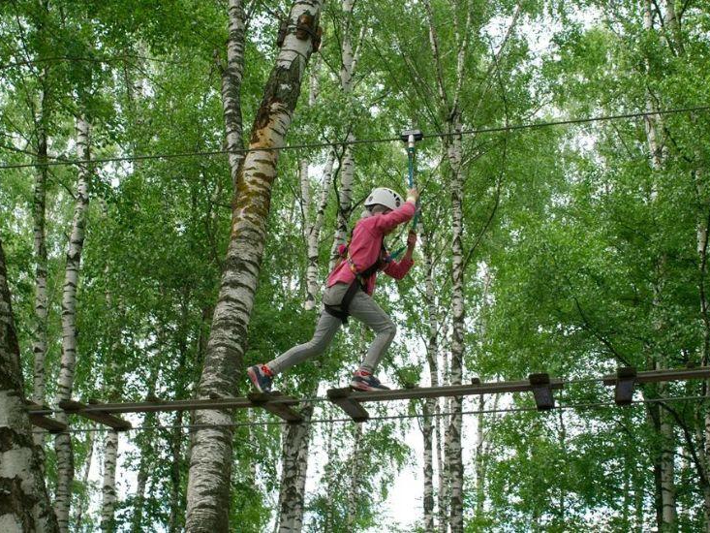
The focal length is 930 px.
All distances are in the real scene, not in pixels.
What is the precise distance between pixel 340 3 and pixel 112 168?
777 cm

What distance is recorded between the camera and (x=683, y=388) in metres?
17.3

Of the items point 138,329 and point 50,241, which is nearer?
point 138,329

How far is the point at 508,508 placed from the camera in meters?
18.8

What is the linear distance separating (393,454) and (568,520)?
6.13 metres

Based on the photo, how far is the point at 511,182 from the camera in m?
23.1

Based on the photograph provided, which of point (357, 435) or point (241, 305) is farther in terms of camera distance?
point (357, 435)

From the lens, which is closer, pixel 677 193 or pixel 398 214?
pixel 398 214

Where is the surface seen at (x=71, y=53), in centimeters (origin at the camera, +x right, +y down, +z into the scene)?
(-325, -244, 1063)

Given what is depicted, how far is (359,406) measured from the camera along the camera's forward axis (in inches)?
264

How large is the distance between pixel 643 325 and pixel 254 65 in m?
7.64

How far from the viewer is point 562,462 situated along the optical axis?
16.8m

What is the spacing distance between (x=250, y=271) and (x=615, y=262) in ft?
31.9

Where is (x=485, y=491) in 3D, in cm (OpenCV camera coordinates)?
(307, 528, 2179)

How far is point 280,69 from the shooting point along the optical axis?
804cm

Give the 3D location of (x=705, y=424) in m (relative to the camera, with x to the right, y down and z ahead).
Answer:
(5.78, 2.61, 15.34)

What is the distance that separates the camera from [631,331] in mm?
15152

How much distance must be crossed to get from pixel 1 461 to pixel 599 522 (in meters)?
14.9

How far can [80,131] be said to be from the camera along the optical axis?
47.3 feet

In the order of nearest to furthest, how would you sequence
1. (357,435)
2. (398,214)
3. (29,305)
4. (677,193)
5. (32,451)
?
(32,451) < (398,214) < (677,193) < (29,305) < (357,435)

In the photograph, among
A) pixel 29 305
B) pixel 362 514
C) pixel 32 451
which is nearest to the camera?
pixel 32 451

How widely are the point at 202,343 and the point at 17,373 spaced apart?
420 inches

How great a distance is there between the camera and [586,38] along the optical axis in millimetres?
23062
